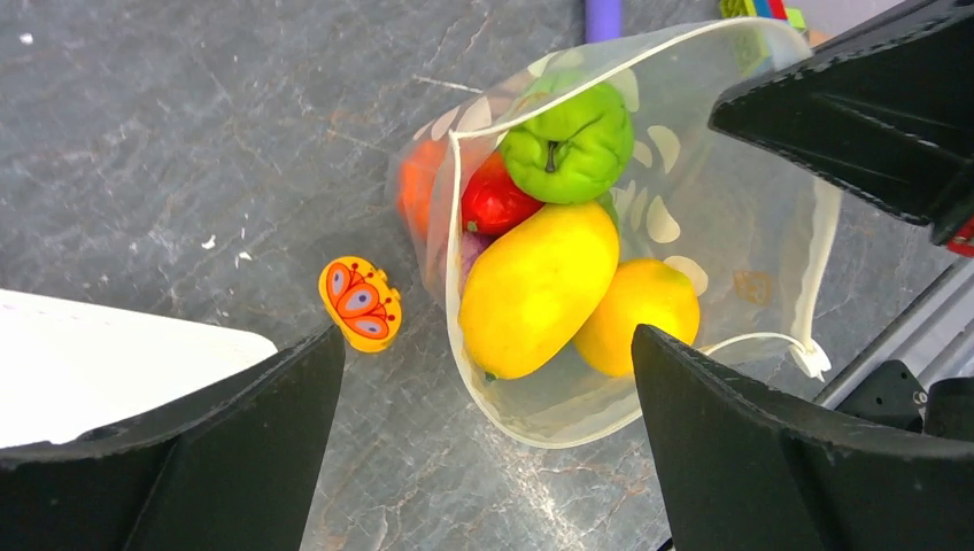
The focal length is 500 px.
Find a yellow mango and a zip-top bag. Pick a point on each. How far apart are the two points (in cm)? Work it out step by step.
Yellow mango: at (534, 288), depth ~ 23.8 cm
Zip-top bag: at (735, 230), depth ~ 24.5 cm
Gap in the image plane ~ 10.4 cm
Depth gap = 24.5 - 23.8 = 0.7 cm
Total distance = sqrt(gap in the image plane**2 + depth gap**2) = sqrt(10.4**2 + 0.7**2) = 10.4 cm
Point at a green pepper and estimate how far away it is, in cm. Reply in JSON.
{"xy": [567, 142], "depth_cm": 23.6}
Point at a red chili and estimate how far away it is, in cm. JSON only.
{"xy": [496, 201], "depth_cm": 27.5}
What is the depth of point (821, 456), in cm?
6.4
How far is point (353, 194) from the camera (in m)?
0.376
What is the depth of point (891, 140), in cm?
15.8
